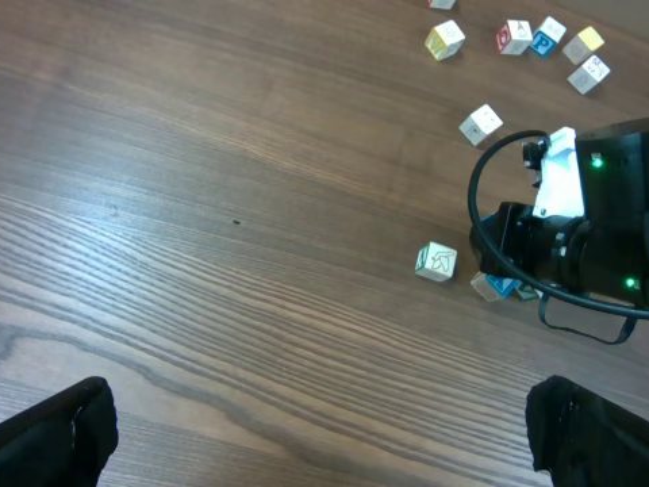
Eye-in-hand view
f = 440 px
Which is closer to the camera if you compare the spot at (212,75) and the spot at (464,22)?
The spot at (212,75)
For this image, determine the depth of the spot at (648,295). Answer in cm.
27.0 centimeters
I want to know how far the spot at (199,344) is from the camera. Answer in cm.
40.8 centimeters
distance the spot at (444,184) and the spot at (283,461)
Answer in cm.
33.2 centimeters
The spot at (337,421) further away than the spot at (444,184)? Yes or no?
No
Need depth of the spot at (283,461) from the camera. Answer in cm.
39.1 centimeters
